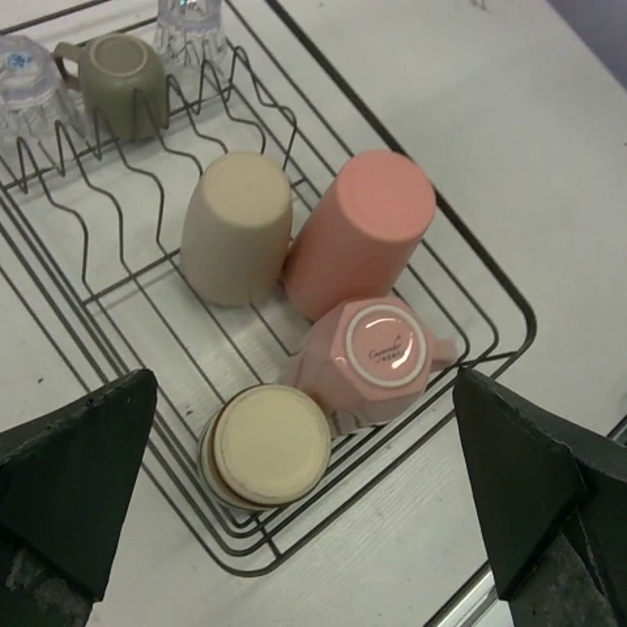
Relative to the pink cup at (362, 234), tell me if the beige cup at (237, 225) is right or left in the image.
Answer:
Left.
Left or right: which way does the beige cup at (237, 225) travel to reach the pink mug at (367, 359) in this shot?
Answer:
Right.
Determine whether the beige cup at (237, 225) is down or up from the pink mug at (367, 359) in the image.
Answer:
Up.
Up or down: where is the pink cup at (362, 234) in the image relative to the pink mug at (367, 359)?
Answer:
Up.
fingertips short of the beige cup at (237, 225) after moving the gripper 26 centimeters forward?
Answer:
No.
